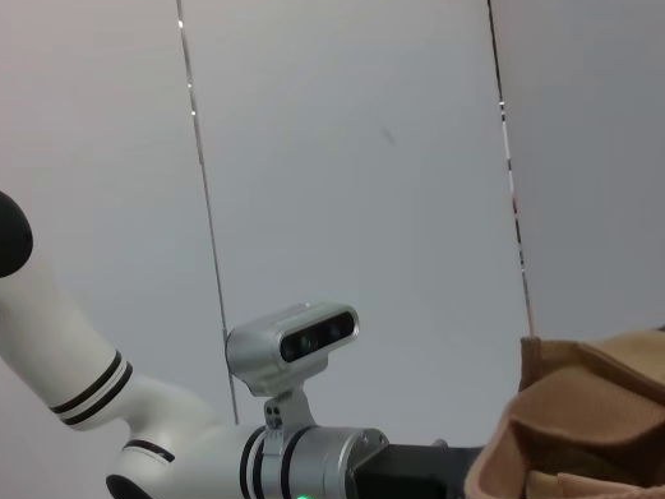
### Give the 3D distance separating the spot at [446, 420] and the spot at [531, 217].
28.9 centimetres

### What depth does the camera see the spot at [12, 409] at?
82.1 centimetres

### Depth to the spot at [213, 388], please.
90.1 centimetres

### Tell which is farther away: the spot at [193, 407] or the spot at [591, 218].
the spot at [591, 218]

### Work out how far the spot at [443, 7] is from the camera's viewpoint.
100.4 centimetres

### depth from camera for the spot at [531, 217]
101.5 centimetres

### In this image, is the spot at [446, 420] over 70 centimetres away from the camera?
yes

